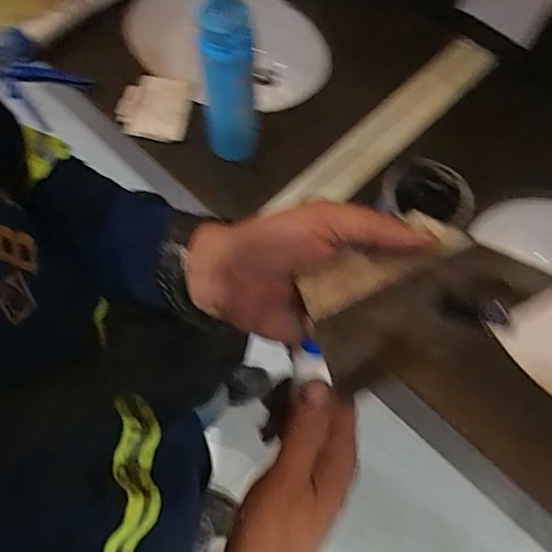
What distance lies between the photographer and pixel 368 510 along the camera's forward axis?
1.41 metres

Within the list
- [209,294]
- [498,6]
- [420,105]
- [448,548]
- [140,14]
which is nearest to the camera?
[209,294]

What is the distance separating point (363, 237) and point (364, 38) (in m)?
1.10

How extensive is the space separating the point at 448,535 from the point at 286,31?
133.6 centimetres

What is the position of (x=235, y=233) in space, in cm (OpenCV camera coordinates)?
(-2.4, -2.5, 28.5)

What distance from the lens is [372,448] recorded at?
4.667 feet

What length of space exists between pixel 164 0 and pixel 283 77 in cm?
30.9

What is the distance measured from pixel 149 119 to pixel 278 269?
0.65 metres

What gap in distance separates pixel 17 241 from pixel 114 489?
0.557 feet

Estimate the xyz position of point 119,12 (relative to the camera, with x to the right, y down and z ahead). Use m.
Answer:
(-0.291, -0.490, 0.894)

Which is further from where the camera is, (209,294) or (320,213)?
(209,294)

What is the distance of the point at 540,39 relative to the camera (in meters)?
0.83

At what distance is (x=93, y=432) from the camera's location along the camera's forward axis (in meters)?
0.33

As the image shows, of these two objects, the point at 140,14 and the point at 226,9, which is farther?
the point at 140,14

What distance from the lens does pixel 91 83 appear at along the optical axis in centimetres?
84.6

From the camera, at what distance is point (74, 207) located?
1.196 feet

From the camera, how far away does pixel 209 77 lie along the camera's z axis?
66.1 cm

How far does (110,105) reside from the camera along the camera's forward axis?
0.85m

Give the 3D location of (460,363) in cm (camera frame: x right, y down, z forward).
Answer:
(26.8, 12.7, 72.3)

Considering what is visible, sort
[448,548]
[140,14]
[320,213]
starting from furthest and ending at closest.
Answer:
[448,548]
[140,14]
[320,213]

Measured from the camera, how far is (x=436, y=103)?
89.3 cm

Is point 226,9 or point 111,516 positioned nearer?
point 111,516

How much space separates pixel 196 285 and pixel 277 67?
0.97 m
